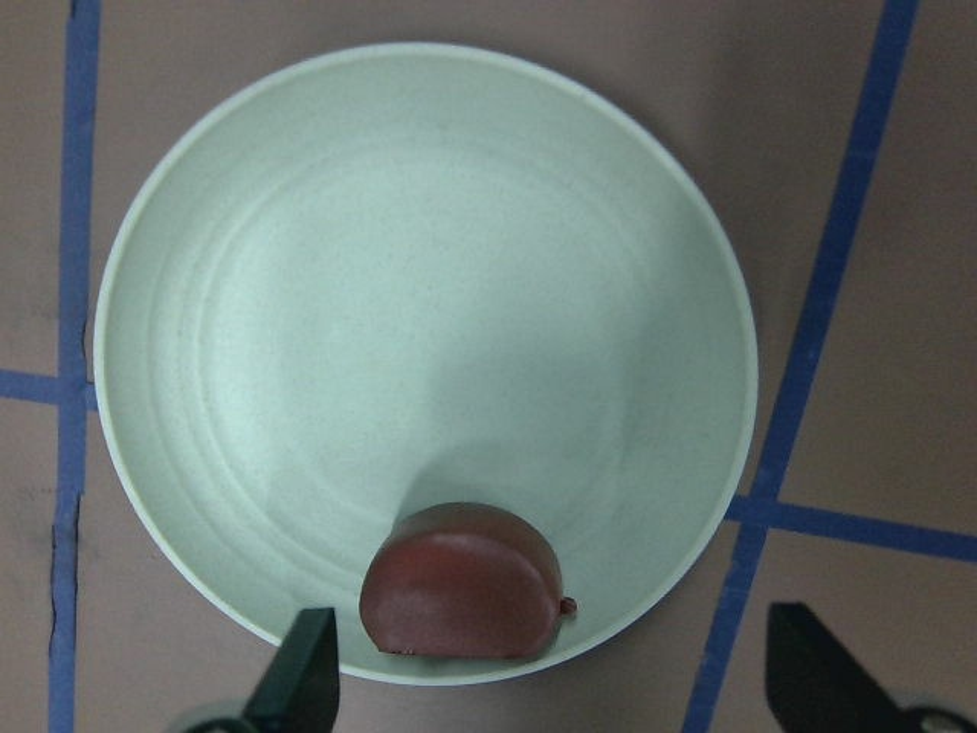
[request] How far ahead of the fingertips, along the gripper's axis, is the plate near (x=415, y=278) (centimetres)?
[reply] 7.6 centimetres
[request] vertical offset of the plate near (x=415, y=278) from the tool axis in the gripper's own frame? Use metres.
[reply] up by 0.079 metres
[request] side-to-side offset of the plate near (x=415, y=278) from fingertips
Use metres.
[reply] left by 0.037 metres
